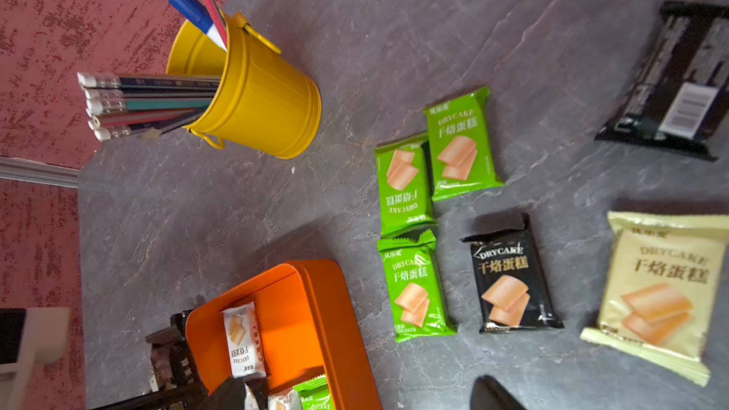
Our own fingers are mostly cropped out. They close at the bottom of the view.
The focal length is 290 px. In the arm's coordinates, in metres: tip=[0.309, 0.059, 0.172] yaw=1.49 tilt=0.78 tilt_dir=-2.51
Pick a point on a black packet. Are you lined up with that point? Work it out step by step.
Black packet: pixel (505, 254)
Spot straight below the gripper: (466, 316)
Gap right in the picture ≈ 0.031 m
Gap up in the picture ≈ 0.046 m
Picture right, in the arm's axes = (cos(yaw), sin(yaw)) = (cos(1.49), sin(1.49)) = (0.081, 0.997)
Picture up, in the arm's axes = (-sin(yaw), cos(yaw)) = (-0.997, 0.081)
Move = gap right × picture right + gap up × picture up = 0.031 × (0.081, 0.997) + 0.046 × (-0.997, 0.081) = (-0.043, 0.035) m
Goal = tip + move = (0.309, 0.059) + (-0.043, 0.035) = (0.266, 0.094) m
Length of the move = √((-0.043)² + 0.035²) = 0.055 m
Lined up (within 0.02 m)? 0.055 ≥ 0.02, so no
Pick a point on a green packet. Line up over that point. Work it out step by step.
Green packet: pixel (459, 138)
Spot straight below the gripper: (466, 316)
Gap right in the picture ≈ 0.003 m
Gap up in the picture ≈ 0.129 m
Picture right, in the arm's axes = (cos(yaw), sin(yaw)) = (cos(1.49), sin(1.49)) = (0.081, 0.997)
Picture up, in the arm's axes = (-sin(yaw), cos(yaw)) = (-0.997, 0.081)
Move = gap right × picture right + gap up × picture up = 0.003 × (0.081, 0.997) + 0.129 × (-0.997, 0.081) = (-0.128, 0.013) m
Goal = tip + move = (0.309, 0.059) + (-0.128, 0.013) = (0.181, 0.072) m
Length of the move = √((-0.128)² + 0.013²) = 0.129 m
Lined up before moving (within 0.02 m)? 0.129 ≥ 0.02, so no
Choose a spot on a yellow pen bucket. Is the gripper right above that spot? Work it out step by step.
Yellow pen bucket: pixel (262, 113)
Spot straight below the gripper: (466, 316)
Gap right in the picture ≈ -0.154 m
Gap up in the picture ≈ 0.163 m
Picture right, in the arm's axes = (cos(yaw), sin(yaw)) = (cos(1.49), sin(1.49)) = (0.081, 0.997)
Picture up, in the arm's axes = (-sin(yaw), cos(yaw)) = (-0.997, 0.081)
Move = gap right × picture right + gap up × picture up = -0.154 × (0.081, 0.997) + 0.163 × (-0.997, 0.081) = (-0.175, -0.140) m
Goal = tip + move = (0.309, 0.059) + (-0.175, -0.140) = (0.134, -0.081) m
Length of the move = √((-0.175)² + (-0.140)²) = 0.224 m
Lined up (within 0.02 m)? 0.224 ≥ 0.02, so no
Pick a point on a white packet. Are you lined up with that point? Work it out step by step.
White packet: pixel (239, 317)
Spot straight below the gripper: (466, 316)
Gap right in the picture ≈ -0.252 m
Gap up in the picture ≈ -0.023 m
Picture right, in the arm's axes = (cos(yaw), sin(yaw)) = (cos(1.49), sin(1.49)) = (0.081, 0.997)
Picture up, in the arm's axes = (-sin(yaw), cos(yaw)) = (-0.997, 0.081)
Move = gap right × picture right + gap up × picture up = -0.252 × (0.081, 0.997) + (-0.023) × (-0.997, 0.081) = (0.003, -0.253) m
Goal = tip + move = (0.309, 0.059) + (0.003, -0.253) = (0.312, -0.194) m
Length of the move = √(0.003² + (-0.253)²) = 0.253 m
Lined up (within 0.02 m)? 0.253 ≥ 0.02, so no
